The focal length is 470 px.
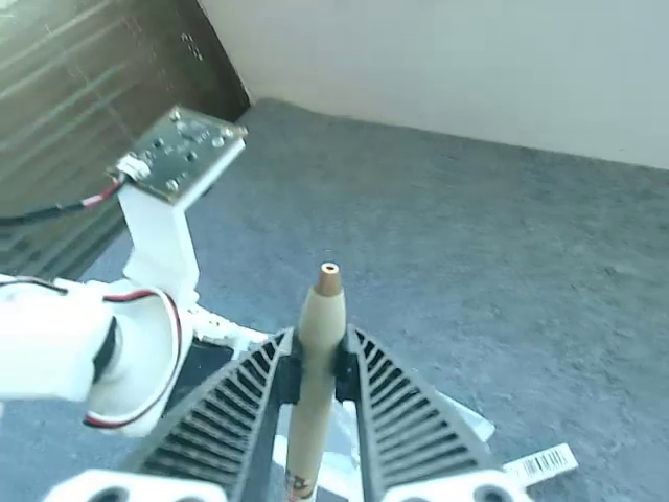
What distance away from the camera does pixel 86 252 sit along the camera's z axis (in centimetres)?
67.6

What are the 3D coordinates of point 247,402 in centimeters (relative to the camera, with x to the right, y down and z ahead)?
(-2.1, 3.2, 10.0)

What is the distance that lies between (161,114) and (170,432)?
0.669m

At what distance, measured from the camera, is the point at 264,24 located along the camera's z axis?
0.602m

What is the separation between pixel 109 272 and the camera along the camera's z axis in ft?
1.988

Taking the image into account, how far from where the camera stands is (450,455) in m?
0.084

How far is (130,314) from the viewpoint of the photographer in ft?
0.577

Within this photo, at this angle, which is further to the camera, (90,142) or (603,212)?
(90,142)

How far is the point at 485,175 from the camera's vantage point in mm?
515

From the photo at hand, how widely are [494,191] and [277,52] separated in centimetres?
34.8

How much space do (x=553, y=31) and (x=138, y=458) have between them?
0.458 meters

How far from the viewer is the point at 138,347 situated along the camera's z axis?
0.170m

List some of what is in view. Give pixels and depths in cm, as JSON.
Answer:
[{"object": "tan pencil", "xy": [321, 315], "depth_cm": 11.6}]

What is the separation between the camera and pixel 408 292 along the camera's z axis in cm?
45.0

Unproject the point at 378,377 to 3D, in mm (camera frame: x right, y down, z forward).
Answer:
(7, 28, 107)

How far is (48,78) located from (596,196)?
24.28 inches

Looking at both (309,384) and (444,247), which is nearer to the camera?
(309,384)
